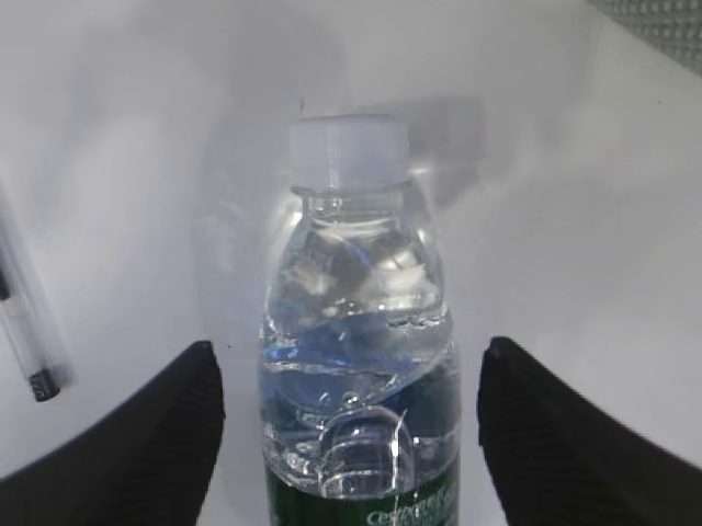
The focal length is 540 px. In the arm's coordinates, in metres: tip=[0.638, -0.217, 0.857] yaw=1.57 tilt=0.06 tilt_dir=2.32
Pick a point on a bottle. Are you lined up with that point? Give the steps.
Bottle: at (359, 372)
Going straight down, the gripper lands at: (336, 245)
Offset right in the picture ≈ 0.003 m
Offset up in the picture ≈ -0.013 m
Picture right, in the arm's axes = (cos(yaw), sin(yaw)) = (cos(1.57), sin(1.57)) = (0.001, 1.000)
Picture up, in the arm's axes = (-sin(yaw), cos(yaw)) = (-1.000, 0.001)
Move = offset right · picture right + offset up · picture up = 0.003 · (0.001, 1.000) + (-0.013) · (-1.000, 0.001) = (0.013, 0.003) m
Target = tip + move = (0.638, -0.217) + (0.013, 0.003) = (0.651, -0.214) m
Length of the move = √(0.013² + 0.003²) = 0.013 m
Lined up (within 0.02 m)? 0.013 < 0.02, so yes
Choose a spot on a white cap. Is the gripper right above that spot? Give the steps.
White cap: at (349, 152)
Going straight down, the gripper lands at: (336, 245)
Offset right in the picture ≈ 0.004 m
Offset up in the picture ≈ 0.031 m
Picture right, in the arm's axes = (cos(yaw), sin(yaw)) = (cos(1.57), sin(1.57)) = (0.001, 1.000)
Picture up, in the arm's axes = (-sin(yaw), cos(yaw)) = (-1.000, 0.001)
Move = offset right · picture right + offset up · picture up = 0.004 · (0.001, 1.000) + 0.031 · (-1.000, 0.001) = (-0.031, 0.004) m
Target = tip + move = (0.638, -0.217) + (-0.031, 0.004) = (0.607, -0.213) m
Length of the move = √((-0.031)² + 0.004²) = 0.031 m
Lined up (within 0.02 m)? 0.031 ≥ 0.02, so no
